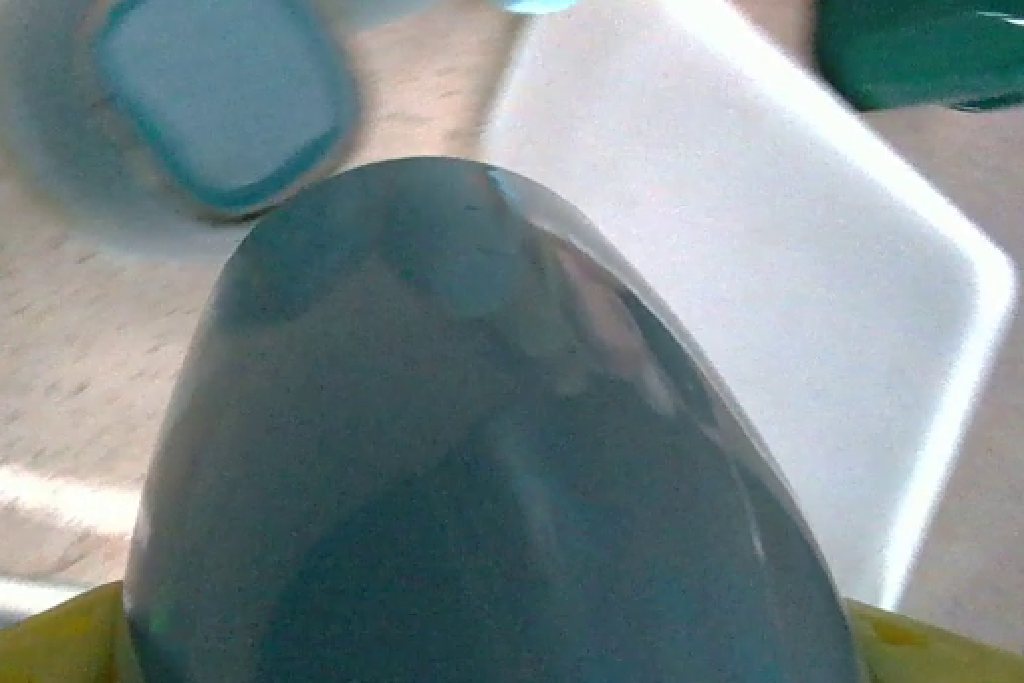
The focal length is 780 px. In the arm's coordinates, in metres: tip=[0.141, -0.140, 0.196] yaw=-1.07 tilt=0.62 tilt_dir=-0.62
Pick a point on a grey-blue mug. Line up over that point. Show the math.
Grey-blue mug: pixel (493, 541)
Where the gripper would land: (170, 362)
Gap right in the image ~ -0.015 m, after correcting for the viewing angle (in raw pixels, the point is right of the landing spot)
Gap up in the image ~ 0.027 m, after correcting for the viewing angle (in raw pixels, the point is below the landing spot)
Image right, in the arm's axes = (cos(yaw), sin(yaw)) = (cos(-1.07), sin(-1.07)) = (0.480, -0.877)
Image up, in the arm's axes = (-sin(yaw), cos(yaw)) = (0.877, 0.480)
Move = gap right * image right + gap up * image up = -0.015 * (0.480, -0.877) + 0.027 * (0.877, 0.480) = (0.016, 0.026) m
Goal = tip + move = (0.141, -0.140) + (0.016, 0.026) = (0.157, -0.114) m
Length of the move = sqrt(0.016**2 + 0.026**2) = 0.031 m
Already lined up (within 0.02 m)? 0.031 >= 0.02, so no
